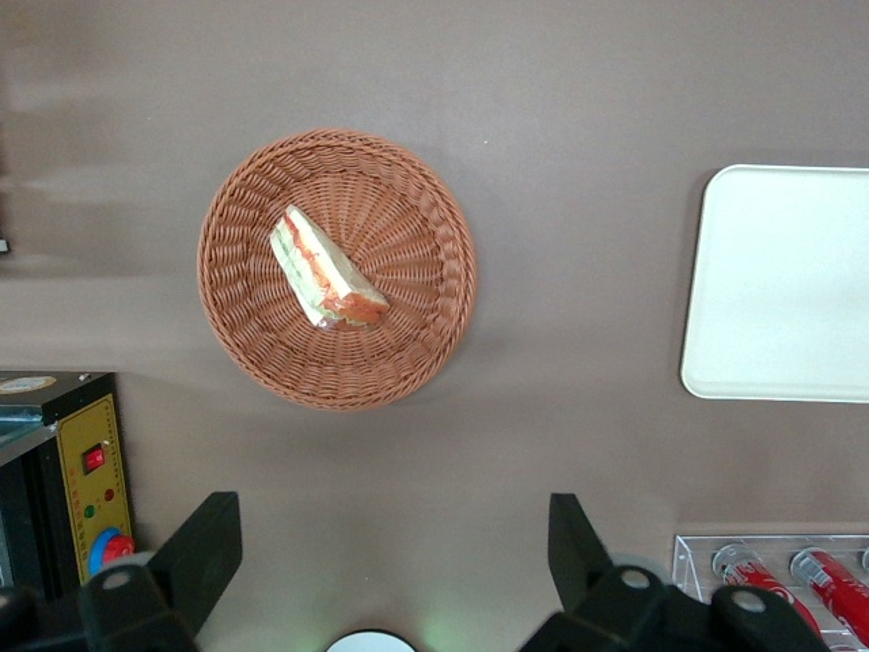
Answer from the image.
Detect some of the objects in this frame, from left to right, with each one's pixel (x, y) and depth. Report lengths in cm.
black and yellow machine: [65, 512]; 54.7 cm
wrapped sandwich: [331, 294]; 48.2 cm
round wicker basket: [403, 228]; 57.7 cm
red soda can: [735, 564]; 65.3 cm
white rectangular tray: [780, 302]; 60.0 cm
red soda can: [846, 598]; 58.9 cm

